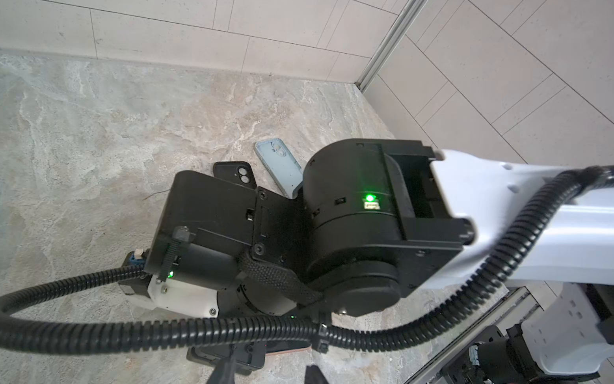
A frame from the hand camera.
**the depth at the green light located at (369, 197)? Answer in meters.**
0.130

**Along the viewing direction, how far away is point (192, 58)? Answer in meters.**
0.624

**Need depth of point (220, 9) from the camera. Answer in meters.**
0.588

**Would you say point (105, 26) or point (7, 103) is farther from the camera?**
point (105, 26)

